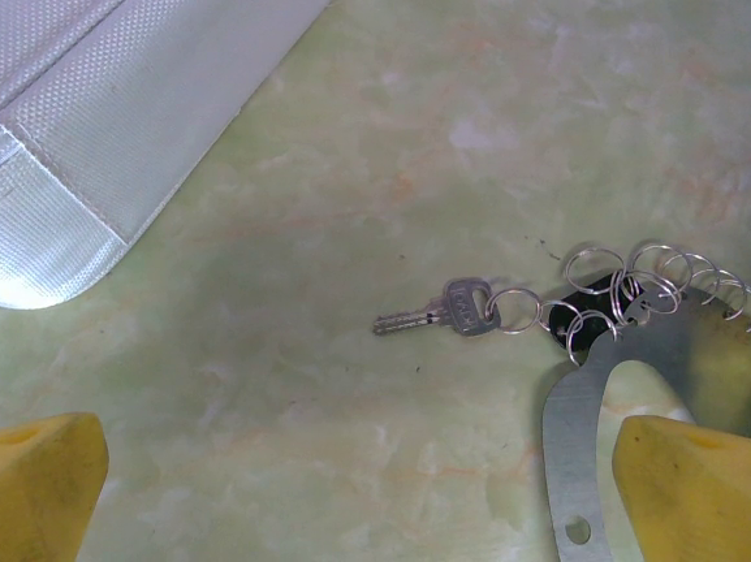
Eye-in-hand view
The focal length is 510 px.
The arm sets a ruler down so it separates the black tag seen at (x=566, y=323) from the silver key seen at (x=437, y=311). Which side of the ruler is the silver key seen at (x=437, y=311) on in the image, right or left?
left

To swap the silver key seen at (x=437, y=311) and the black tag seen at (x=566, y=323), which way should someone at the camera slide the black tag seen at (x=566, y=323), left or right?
left

